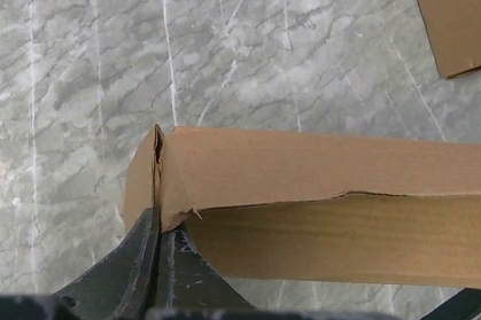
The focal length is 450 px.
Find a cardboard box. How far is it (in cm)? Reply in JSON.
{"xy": [300, 194], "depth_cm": 13.5}
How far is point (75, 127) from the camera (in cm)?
24.0
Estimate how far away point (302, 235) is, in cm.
17.5
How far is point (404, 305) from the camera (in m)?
0.277
